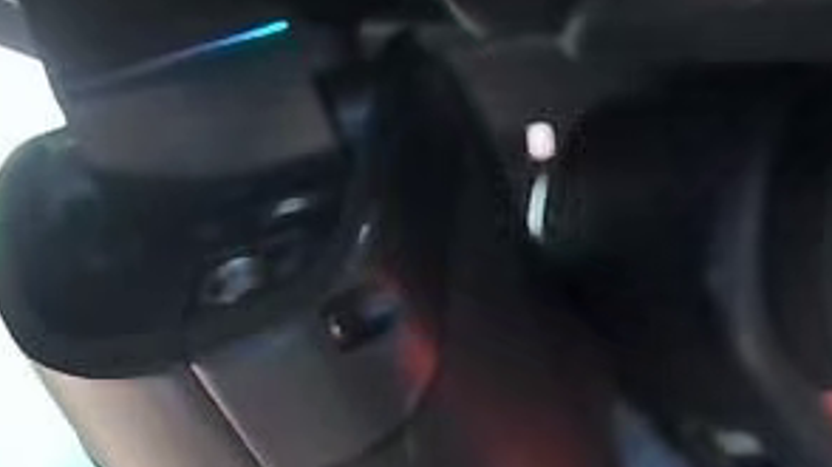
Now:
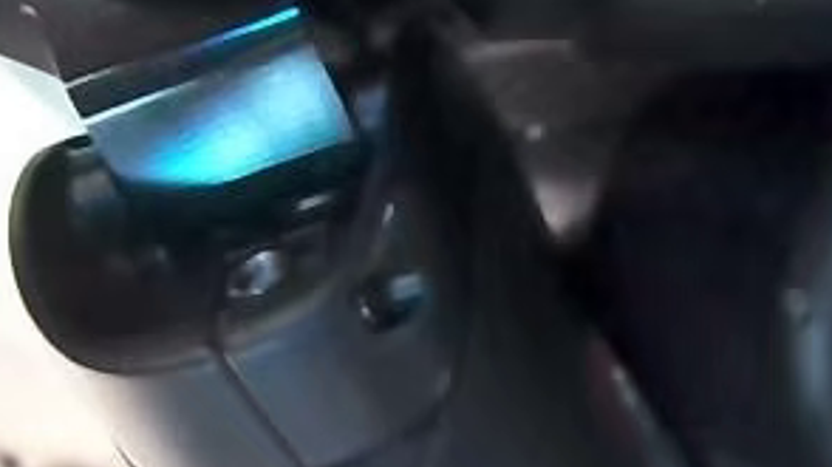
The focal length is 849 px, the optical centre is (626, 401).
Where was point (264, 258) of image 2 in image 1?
moved
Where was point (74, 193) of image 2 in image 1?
on the gripper
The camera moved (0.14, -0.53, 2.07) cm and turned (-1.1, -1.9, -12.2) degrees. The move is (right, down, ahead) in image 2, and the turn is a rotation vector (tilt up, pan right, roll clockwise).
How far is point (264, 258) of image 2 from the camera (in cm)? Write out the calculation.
Match in image 1: it moved, so can't triangulate
Estimated depth ~ 5.6 cm
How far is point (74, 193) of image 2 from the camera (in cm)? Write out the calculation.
Match in image 1: it moves with the camera, so can't triangulate
Estimated depth ~ 6.0 cm
